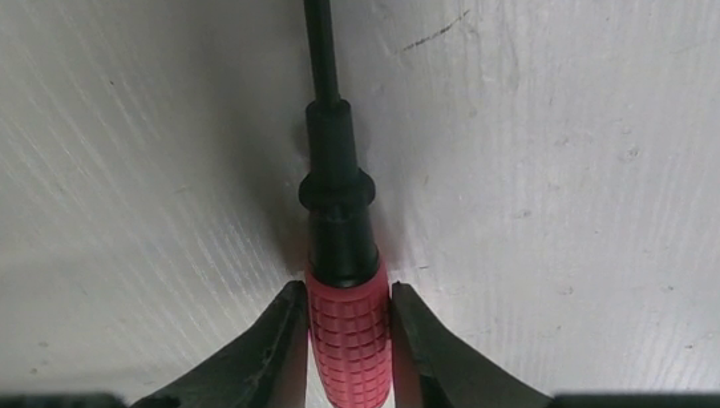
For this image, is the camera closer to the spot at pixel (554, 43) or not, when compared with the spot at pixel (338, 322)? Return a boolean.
true

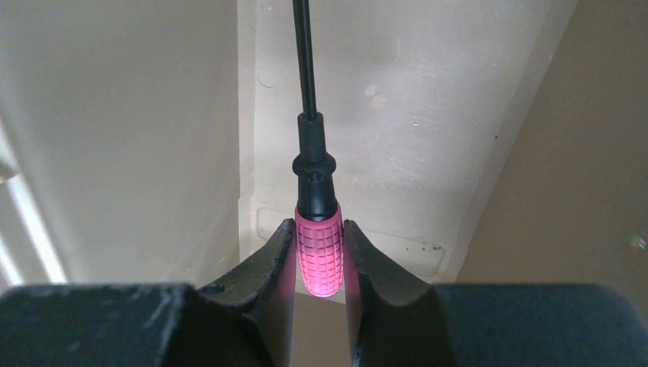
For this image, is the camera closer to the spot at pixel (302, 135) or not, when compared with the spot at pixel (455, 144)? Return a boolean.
true

